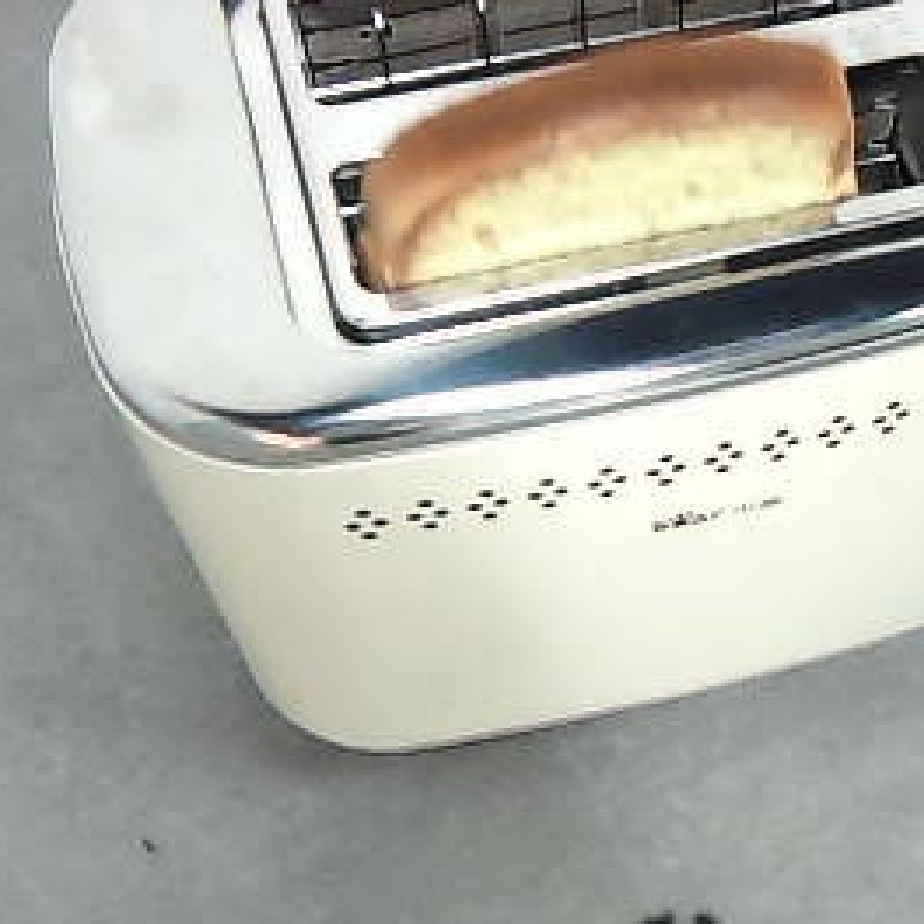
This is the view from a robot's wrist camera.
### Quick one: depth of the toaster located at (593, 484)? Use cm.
34.0 cm.

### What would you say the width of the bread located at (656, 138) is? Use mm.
35 mm.

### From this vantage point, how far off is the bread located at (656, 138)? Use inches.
12.5 in.

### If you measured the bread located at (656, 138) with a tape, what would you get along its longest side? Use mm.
101 mm.

